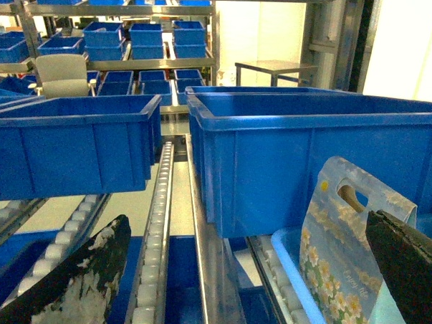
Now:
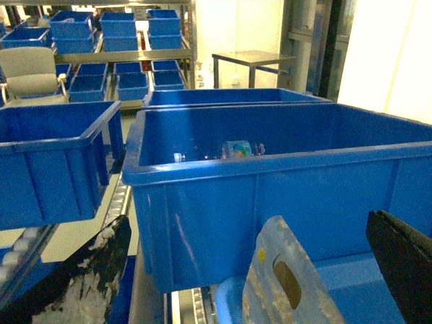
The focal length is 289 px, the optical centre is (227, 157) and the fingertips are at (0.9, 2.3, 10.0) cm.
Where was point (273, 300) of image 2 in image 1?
[338, 215]
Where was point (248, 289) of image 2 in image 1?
[309, 221]
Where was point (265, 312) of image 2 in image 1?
[328, 233]
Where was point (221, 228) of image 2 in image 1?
[280, 178]
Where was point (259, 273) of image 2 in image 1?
[322, 200]
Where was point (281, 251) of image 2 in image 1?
[345, 177]
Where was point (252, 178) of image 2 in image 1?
[308, 132]
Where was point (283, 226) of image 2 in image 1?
[343, 161]
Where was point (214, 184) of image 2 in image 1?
[277, 135]
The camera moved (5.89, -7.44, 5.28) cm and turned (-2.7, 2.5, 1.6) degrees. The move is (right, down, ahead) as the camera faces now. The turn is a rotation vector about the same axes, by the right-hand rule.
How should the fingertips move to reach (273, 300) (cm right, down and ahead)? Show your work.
Same point in image 1: (338, 215)
Lens distortion: small
Corrected for the turn = (338, 215) rotated by (2.7, -2.5, -1.6) degrees = (324, 197)
Shift in y = 197 - 300 = -103 px
Pixels from centre = 197 - 157 = 40 px
Depth = (focal length * move down - pixels from centre * move ahead) / shift = (289 * (-7.44) - 40 * 5.28) / (-103) = (-2150.16 - 211.2) / (-103) = -2361.36 / (-103) = 22.9 cm
Right of the camera ~ 3.6 cm
Down from the camera ~ 11.5 cm
From the fingertips = (right, down, depth) - fingertips = (3.6, 11.5, 22.9) - (0.9, 2.3, 10.0) = (2.7, 9.2, 12.9) cm
If I closed now, would that point be between the fingertips? no
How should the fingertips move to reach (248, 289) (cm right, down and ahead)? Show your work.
Same point in image 1: (309, 221)
Lens distortion: small
Corrected for the turn = (309, 221) rotated by (2.7, -2.5, -1.6) degrees = (296, 204)
Shift in y = 204 - 289 = -85 px
Pixels from centre = 204 - 157 = 47 px
Depth = (focal length * move down - pixels from centre * move ahead) / shift = (289 * (-7.44) - 47 * 5.28) / (-85) = (-2150.16 - 248.16) / (-85) = -2398.32 / (-85) = 28.2 cm
Right of the camera ~ 2.1 cm
Down from the camera ~ 13.1 cm
From the fingertips = (right, down, depth) - fingertips = (2.1, 13.1, 28.2) - (0.9, 2.3, 10.0) = (1.2, 10.8, 18.2) cm
If I closed now, would that point be between the fingertips? no
